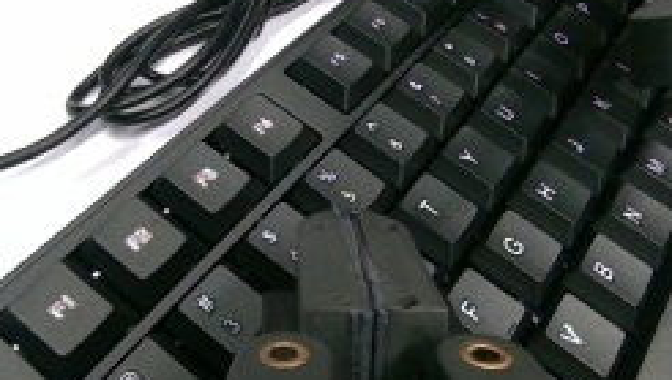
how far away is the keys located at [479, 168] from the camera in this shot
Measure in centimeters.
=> ~13.9 centimeters
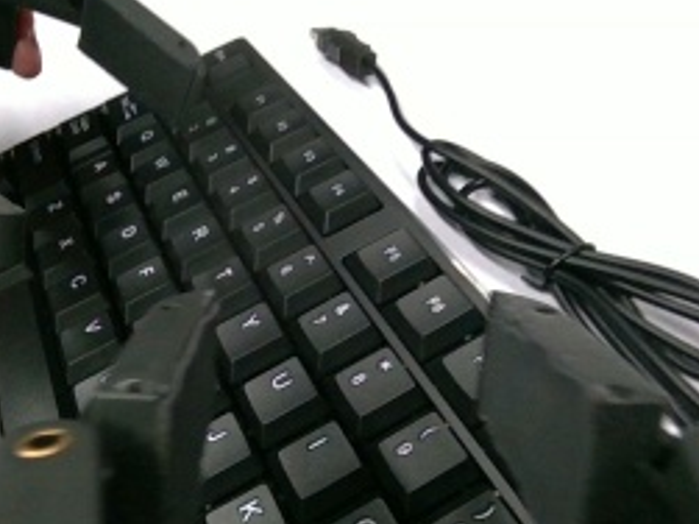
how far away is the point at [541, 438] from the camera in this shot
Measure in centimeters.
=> ~7.7 centimeters
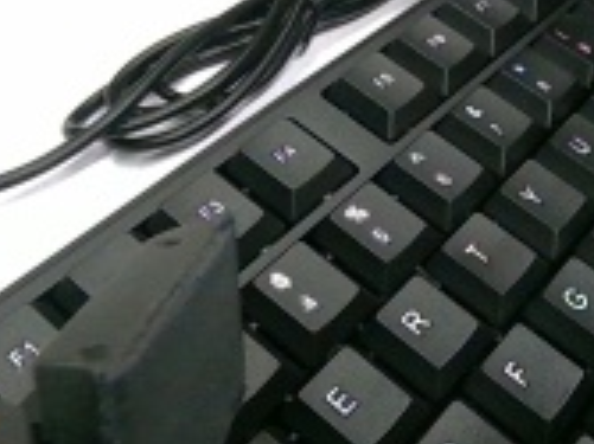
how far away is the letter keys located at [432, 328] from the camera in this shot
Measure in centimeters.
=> ~12.9 centimeters
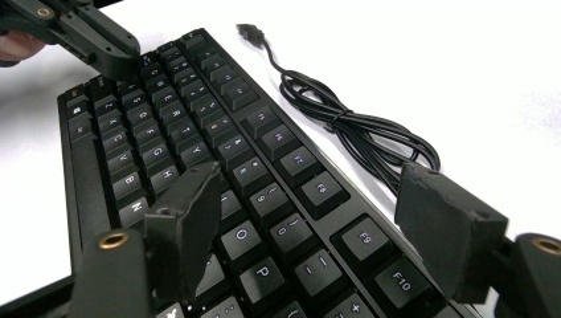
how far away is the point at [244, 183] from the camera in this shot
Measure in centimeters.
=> ~13.6 centimeters
